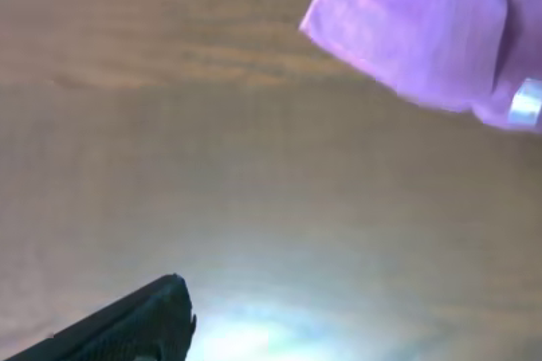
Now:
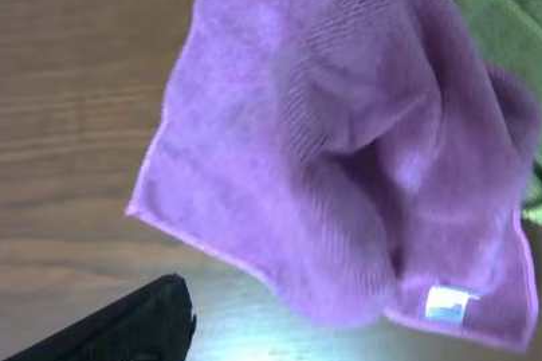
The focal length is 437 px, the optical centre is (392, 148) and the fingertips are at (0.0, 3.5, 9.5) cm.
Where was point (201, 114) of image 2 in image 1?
out of view
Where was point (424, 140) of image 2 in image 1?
out of view
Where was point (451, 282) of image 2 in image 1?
[534, 76]
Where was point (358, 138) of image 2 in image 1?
out of view
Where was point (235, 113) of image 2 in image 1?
out of view
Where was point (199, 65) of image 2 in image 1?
out of view
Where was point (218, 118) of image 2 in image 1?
out of view
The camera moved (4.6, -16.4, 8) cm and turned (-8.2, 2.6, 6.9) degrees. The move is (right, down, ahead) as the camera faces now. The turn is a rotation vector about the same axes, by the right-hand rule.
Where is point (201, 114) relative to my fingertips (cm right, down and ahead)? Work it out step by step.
Match in image 1: out of view, so can't triangulate
Depth: about 23.3 cm
Right of the camera = (x - centre x) * depth / focal length = (201 - 392) * 23.3 / 437 = -10.2 cm
Down from the camera = (y - centre y) * depth / focal length = (114 - 148) * 23.3 / 437 = -1.8 cm
From the fingertips = (right, down, depth) - fingertips = (-10.2, -1.8, 23.3) - (0.0, 3.5, 9.5) = (-10.2, -5.3, 13.8) cm
Between the fingers? no
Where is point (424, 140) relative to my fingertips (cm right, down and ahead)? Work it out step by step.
Match in image 1: out of view, so can't triangulate
Depth: about 17.3 cm
Right of the camera = (x - centre x) * depth / focal length = (424 - 392) * 17.3 / 437 = 1.3 cm
Down from the camera = (y - centre y) * depth / focal length = (140 - 148) * 17.3 / 437 = -0.3 cm
From the fingertips = (right, down, depth) - fingertips = (1.3, -0.3, 17.3) - (0.0, 3.5, 9.5) = (1.3, -3.8, 7.8) cm
Between the fingers? no
